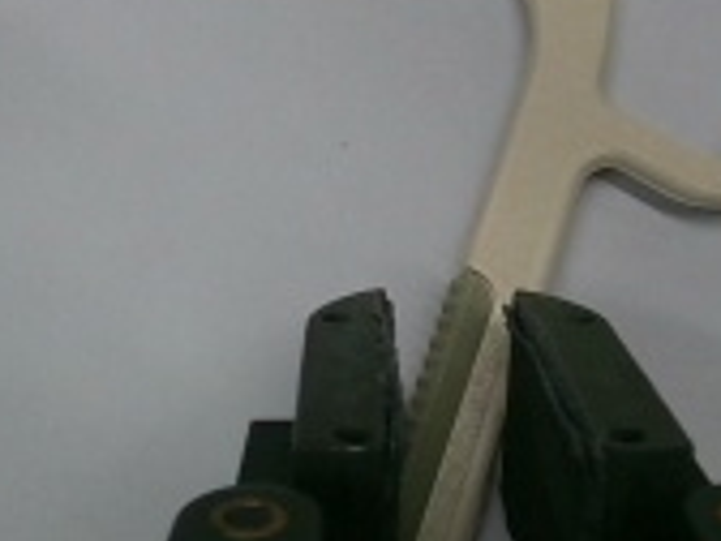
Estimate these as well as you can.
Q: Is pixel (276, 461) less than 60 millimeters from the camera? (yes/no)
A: no
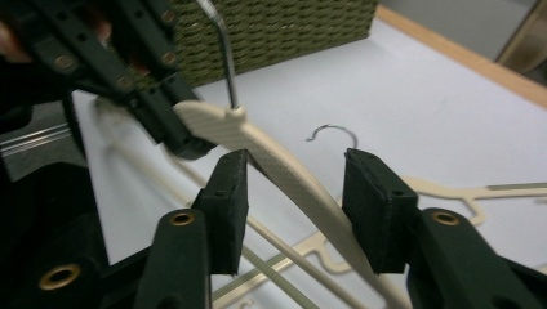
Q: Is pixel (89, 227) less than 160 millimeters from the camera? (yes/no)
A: no
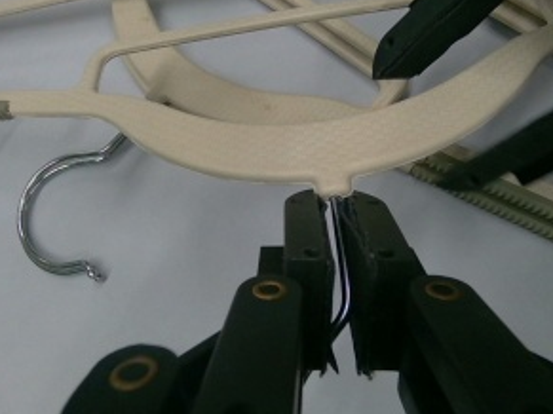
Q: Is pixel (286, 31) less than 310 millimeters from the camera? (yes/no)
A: yes
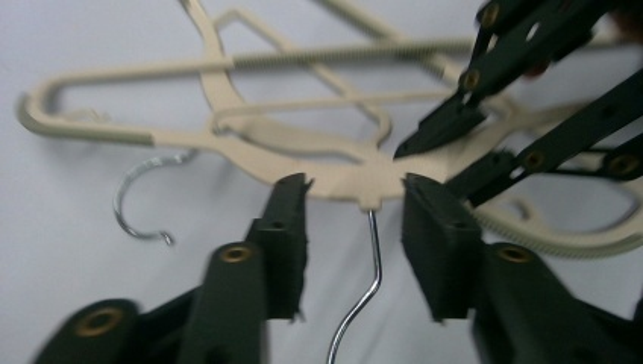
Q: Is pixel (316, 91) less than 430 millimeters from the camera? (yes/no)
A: yes
